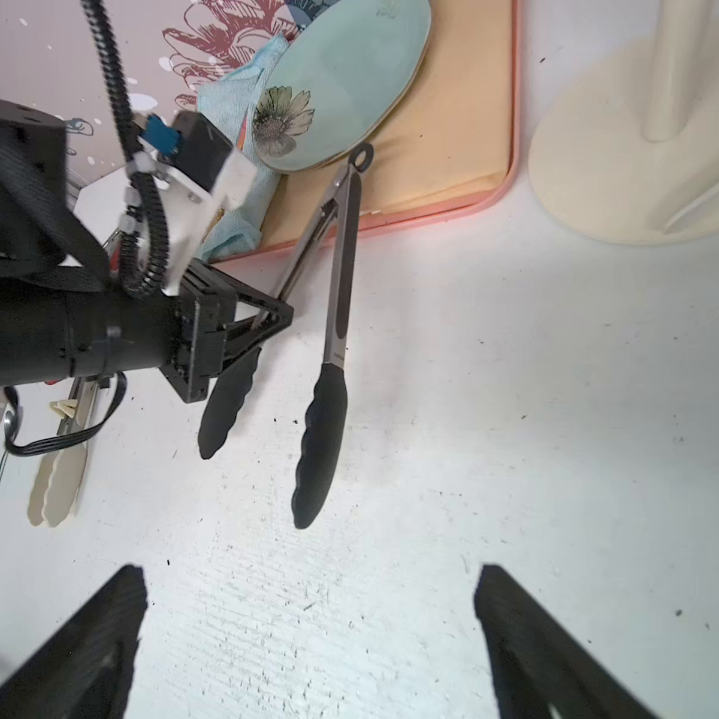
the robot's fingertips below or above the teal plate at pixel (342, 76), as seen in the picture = below
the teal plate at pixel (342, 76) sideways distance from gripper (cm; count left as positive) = -3.2
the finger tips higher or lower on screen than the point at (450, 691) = higher
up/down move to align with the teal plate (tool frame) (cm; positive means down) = -14.0
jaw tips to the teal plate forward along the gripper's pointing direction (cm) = 41.1
